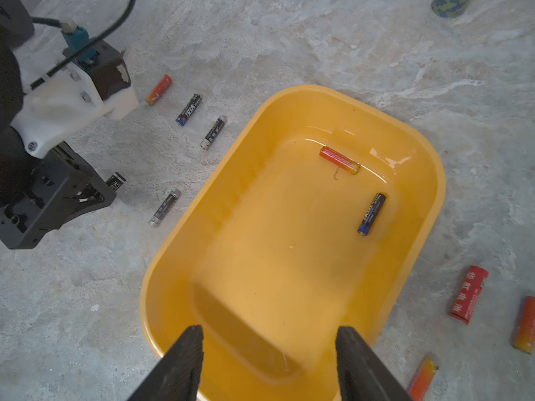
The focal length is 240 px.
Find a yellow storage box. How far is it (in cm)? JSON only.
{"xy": [434, 179], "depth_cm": 18.9}
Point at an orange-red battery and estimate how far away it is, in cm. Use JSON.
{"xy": [340, 160], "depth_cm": 25.8}
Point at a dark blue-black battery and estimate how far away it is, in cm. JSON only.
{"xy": [372, 213], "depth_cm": 23.8}
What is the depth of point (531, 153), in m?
0.24
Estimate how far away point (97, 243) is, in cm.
28.7
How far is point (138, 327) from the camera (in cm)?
25.2
